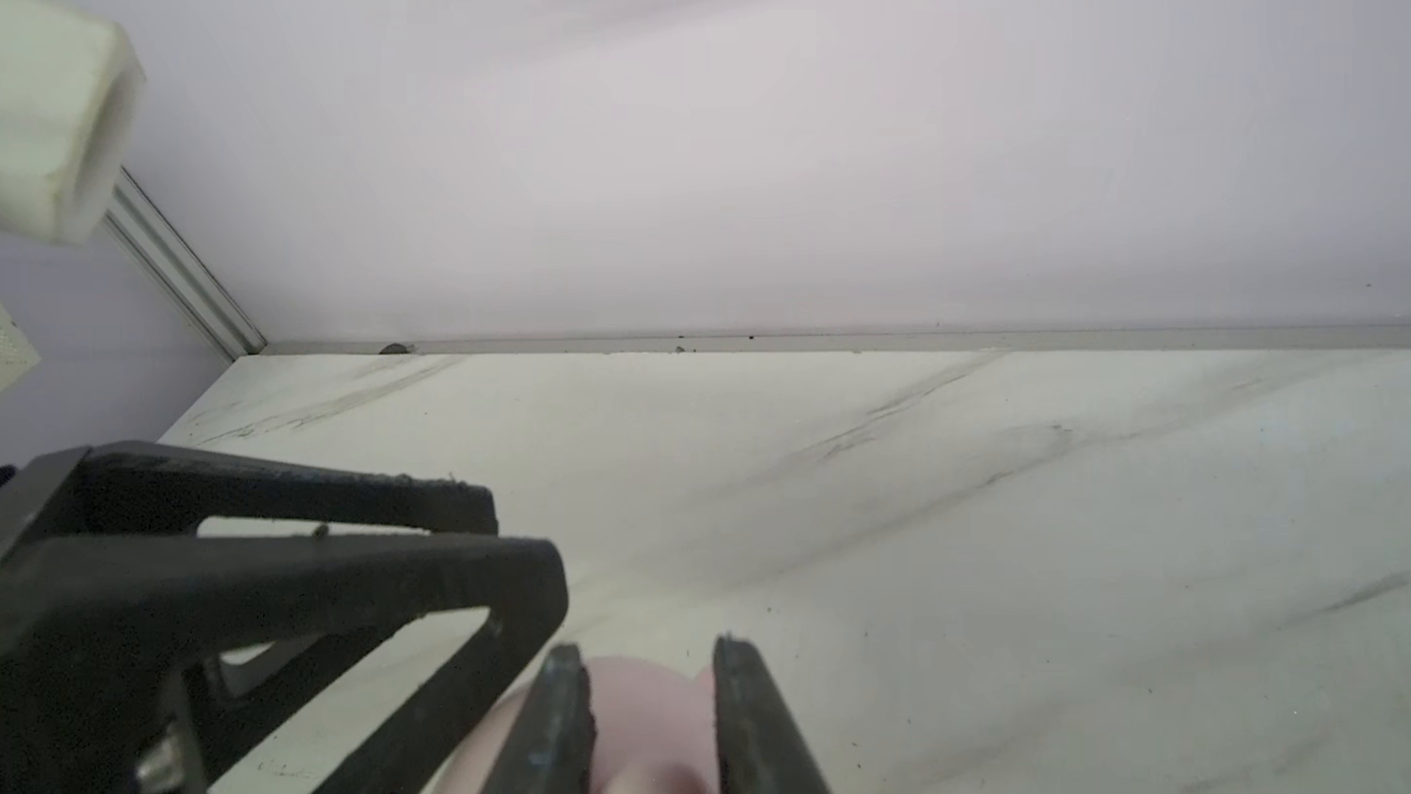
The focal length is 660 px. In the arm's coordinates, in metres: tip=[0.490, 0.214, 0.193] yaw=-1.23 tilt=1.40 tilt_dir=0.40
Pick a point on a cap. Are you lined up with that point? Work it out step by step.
Cap: at (655, 751)
Going straight down, the gripper lands at: (671, 713)
Gap right in the picture ≈ -0.001 m
Gap up in the picture ≈ -0.006 m
Picture right, in the arm's axes = (cos(yaw), sin(yaw)) = (cos(-1.23), sin(-1.23)) = (0.334, -0.942)
Picture up, in the arm's axes = (-sin(yaw), cos(yaw)) = (0.942, 0.334)
Move = gap right × picture right + gap up × picture up = -0.001 × (0.334, -0.942) + (-0.006) × (0.942, 0.334) = (-0.006, -0.001) m
Goal = tip + move = (0.490, 0.214) + (-0.006, -0.001) = (0.484, 0.213) m
Distance to move = √((-0.006)² + (-0.001)²) = 0.006 m
Lined up (within 0.02 m)? 0.006 < 0.02, so yes
